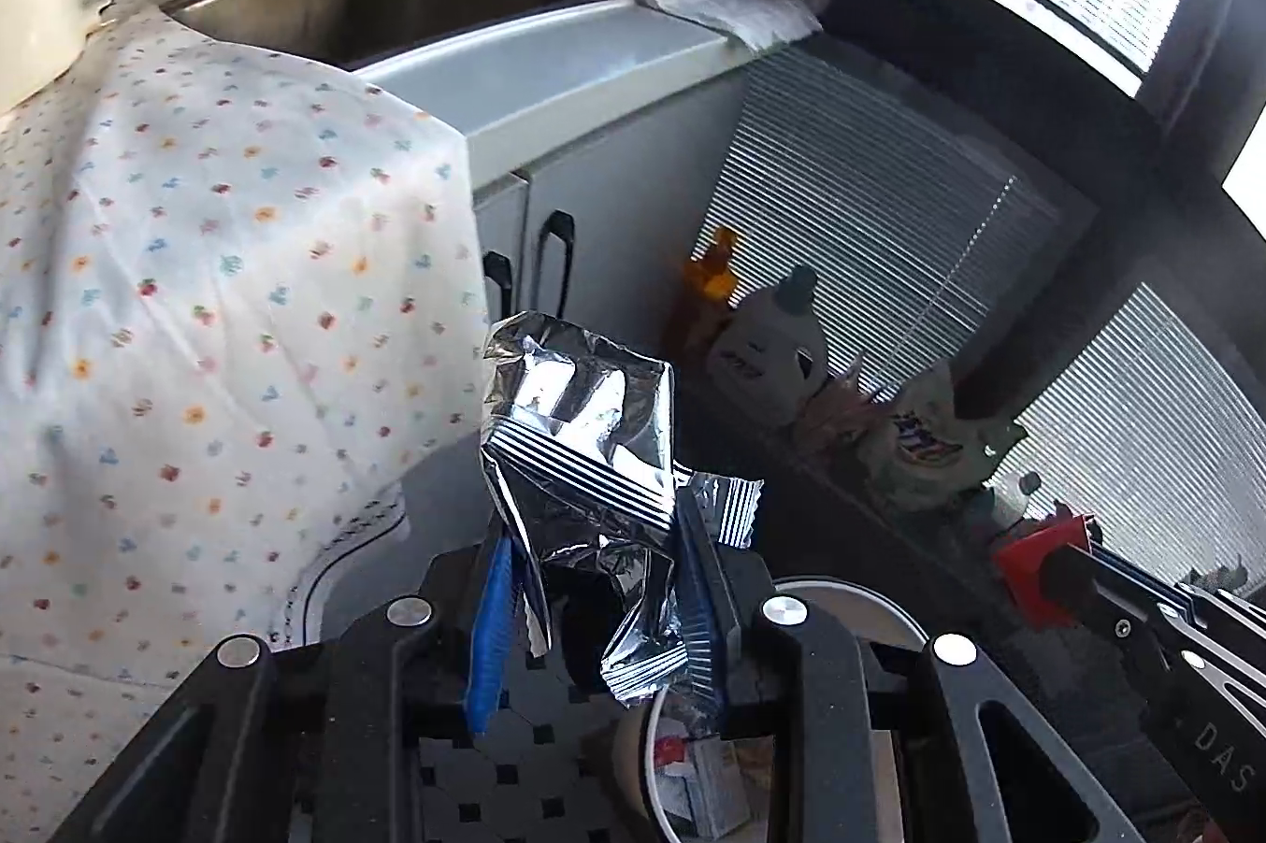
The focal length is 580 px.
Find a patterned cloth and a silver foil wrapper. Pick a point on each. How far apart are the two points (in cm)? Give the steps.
Patterned cloth: at (149, 337), depth ≈ 14.9 cm
Silver foil wrapper: at (584, 477), depth ≈ 10.7 cm
Difference in the image plane ≈ 14.8 cm
Depth difference = 14.9 − 10.7 = 4.2 cm
Straight-line distance = √(difference in the image plane² + depth difference²) = √(14.8² + 4.2²) = 15.4 cm
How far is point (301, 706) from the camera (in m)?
0.062
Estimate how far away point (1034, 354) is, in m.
0.593
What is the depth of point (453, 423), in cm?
31.8
